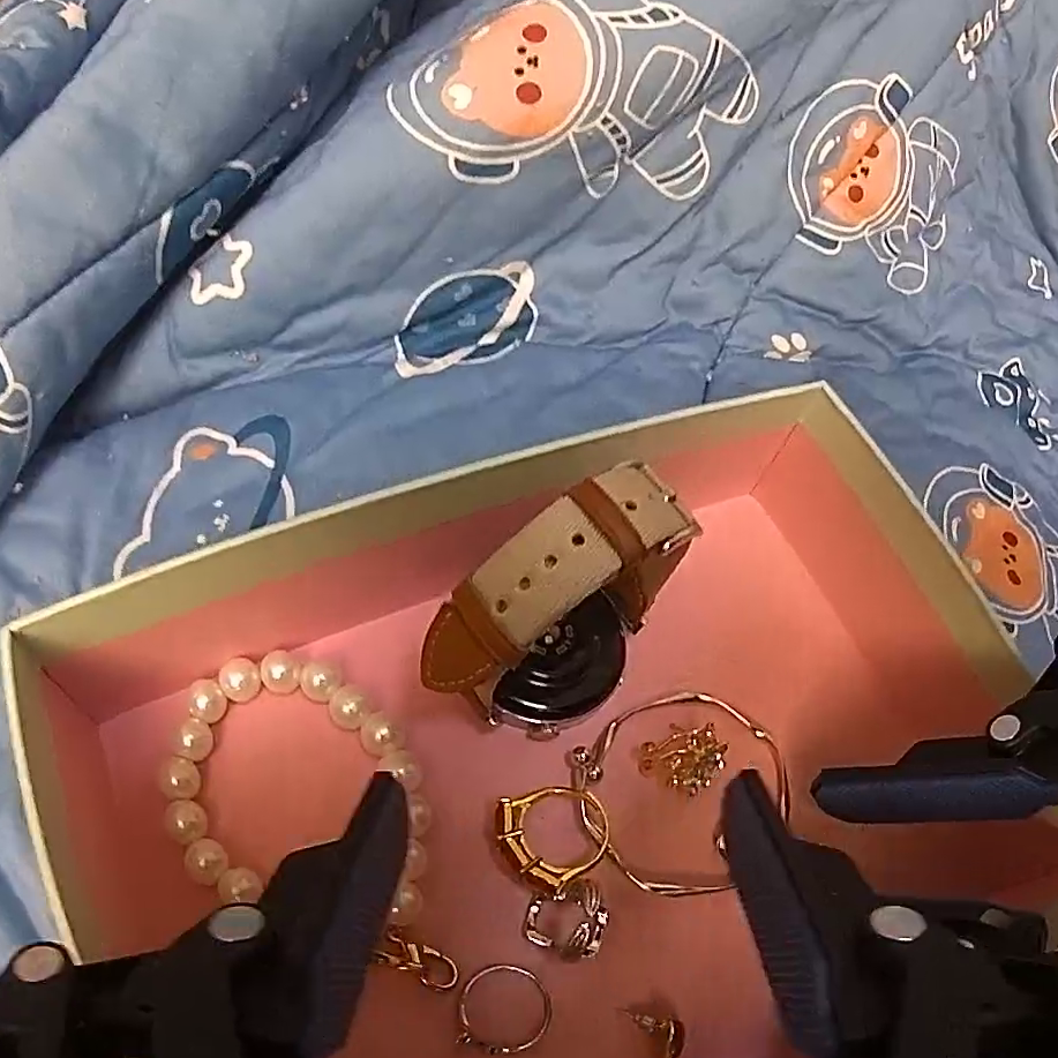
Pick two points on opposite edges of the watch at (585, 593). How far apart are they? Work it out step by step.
Physical span ~ 5.7 cm
Opposite edges: (468, 700), (681, 507)
Span in pixels = sqrt((681 - 468)**2 + (700 - 507)**2) = 287 px
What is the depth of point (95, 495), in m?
0.153
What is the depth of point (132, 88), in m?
0.113
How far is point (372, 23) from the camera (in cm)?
16.1
